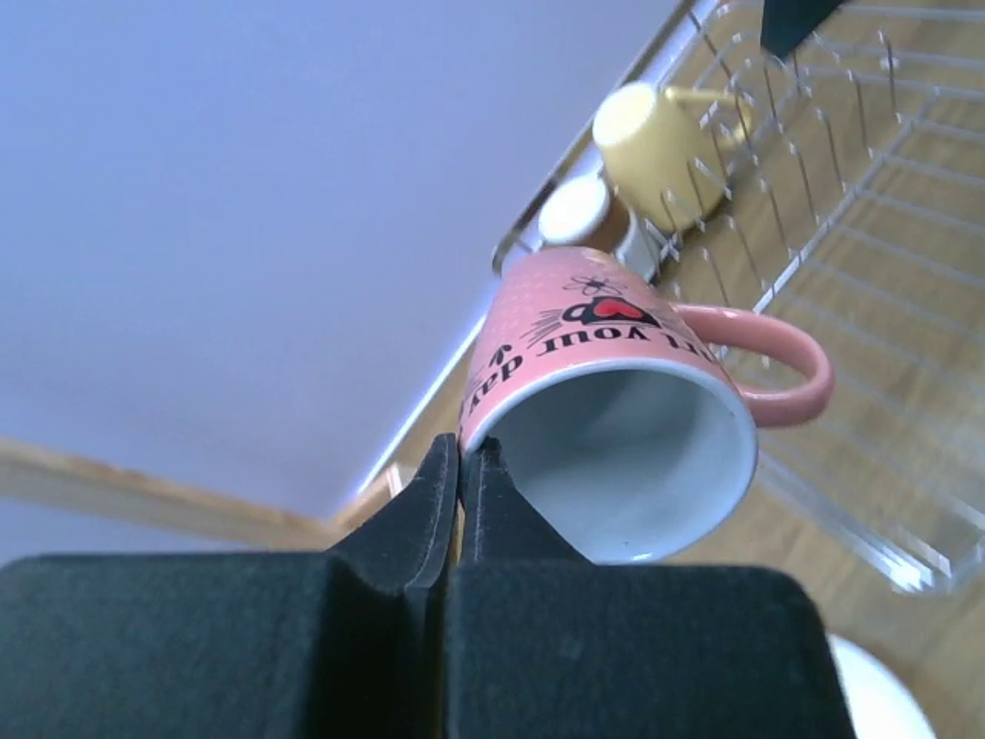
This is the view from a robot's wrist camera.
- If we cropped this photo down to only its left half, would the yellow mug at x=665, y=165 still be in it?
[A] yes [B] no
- B
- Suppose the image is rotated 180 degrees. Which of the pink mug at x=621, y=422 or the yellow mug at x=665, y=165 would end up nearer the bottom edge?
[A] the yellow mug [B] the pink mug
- A
